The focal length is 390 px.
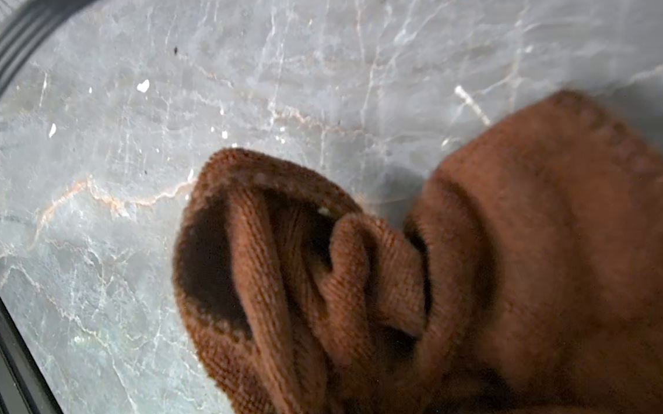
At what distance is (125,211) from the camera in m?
0.213

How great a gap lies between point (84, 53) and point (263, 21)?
174 mm

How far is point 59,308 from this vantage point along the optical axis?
0.791 feet

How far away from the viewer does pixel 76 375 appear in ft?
0.722

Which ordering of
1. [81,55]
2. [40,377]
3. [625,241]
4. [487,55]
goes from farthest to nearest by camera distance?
1. [81,55]
2. [40,377]
3. [487,55]
4. [625,241]

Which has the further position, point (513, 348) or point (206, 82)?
point (206, 82)

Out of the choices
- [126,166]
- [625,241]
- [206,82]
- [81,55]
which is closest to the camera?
[625,241]

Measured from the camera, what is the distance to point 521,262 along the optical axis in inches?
3.71

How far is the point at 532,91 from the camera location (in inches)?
4.44

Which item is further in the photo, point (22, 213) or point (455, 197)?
point (22, 213)

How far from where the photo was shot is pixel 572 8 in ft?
0.361

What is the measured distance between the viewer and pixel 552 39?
11.2cm

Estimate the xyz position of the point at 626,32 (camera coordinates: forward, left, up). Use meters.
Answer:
(0.103, -0.073, 0.040)

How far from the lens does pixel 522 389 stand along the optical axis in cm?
9.5

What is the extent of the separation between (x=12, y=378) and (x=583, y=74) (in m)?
0.363

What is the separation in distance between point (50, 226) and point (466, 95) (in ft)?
0.919

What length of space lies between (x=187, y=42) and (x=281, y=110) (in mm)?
81

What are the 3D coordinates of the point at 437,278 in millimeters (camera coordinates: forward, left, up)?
(97, -25, -16)

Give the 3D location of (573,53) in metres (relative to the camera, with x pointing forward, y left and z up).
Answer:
(0.109, -0.063, 0.038)

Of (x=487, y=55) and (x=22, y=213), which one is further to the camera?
(x=22, y=213)

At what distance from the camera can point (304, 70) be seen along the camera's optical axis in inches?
6.15

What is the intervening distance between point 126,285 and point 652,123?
0.222 meters
